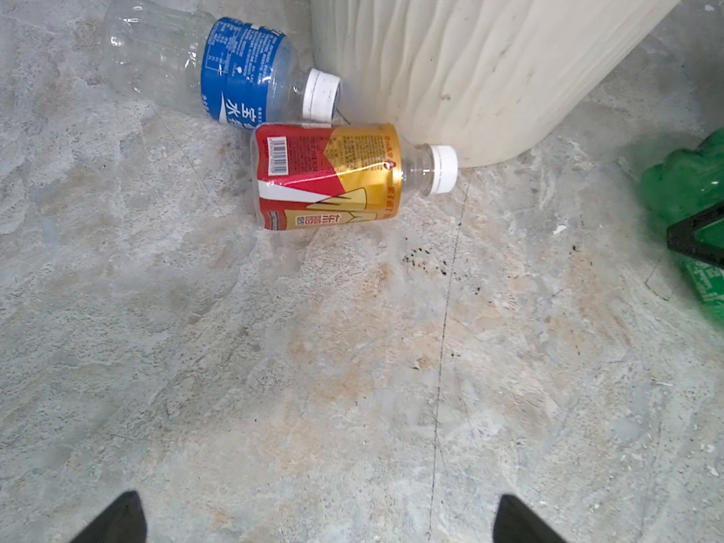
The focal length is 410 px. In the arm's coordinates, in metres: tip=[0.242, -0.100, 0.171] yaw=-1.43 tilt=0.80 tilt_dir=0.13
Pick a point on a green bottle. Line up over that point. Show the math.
Green bottle: pixel (701, 176)
Spot straight below the gripper: (309, 461)
Gap right in the image ≈ 0.258 m
Gap up in the image ≈ 0.163 m
Image right, in the arm's axes = (cos(yaw), sin(yaw)) = (cos(-1.43), sin(-1.43)) = (0.140, -0.990)
Image up, in the arm's axes = (-sin(yaw), cos(yaw)) = (0.990, 0.140)
Move = gap right × image right + gap up × image up = 0.258 × (0.140, -0.990) + 0.163 × (0.990, 0.140) = (0.197, -0.233) m
New position = tip + move = (0.242, -0.100) + (0.197, -0.233) = (0.439, -0.333) m
Distance to move = √(0.197² + (-0.233)²) = 0.305 m
Lined up before the move (within 0.02 m)? 0.305 ≥ 0.02, so no
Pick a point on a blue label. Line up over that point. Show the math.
Blue label: pixel (243, 46)
Spot straight below the gripper: (309, 461)
Gap right in the image ≈ -0.043 m
Gap up in the image ≈ 0.233 m
Image right, in the arm's axes = (cos(yaw), sin(yaw)) = (cos(-1.43), sin(-1.43)) = (0.140, -0.990)
Image up, in the arm's axes = (-sin(yaw), cos(yaw)) = (0.990, 0.140)
Move = gap right × image right + gap up × image up = -0.043 × (0.140, -0.990) + 0.233 × (0.990, 0.140) = (0.225, 0.075) m
New position = tip + move = (0.242, -0.100) + (0.225, 0.075) = (0.467, -0.025) m
Distance to move = √(0.225² + 0.075²) = 0.237 m
Lined up before the move (within 0.02 m)? 0.237 ≥ 0.02, so no
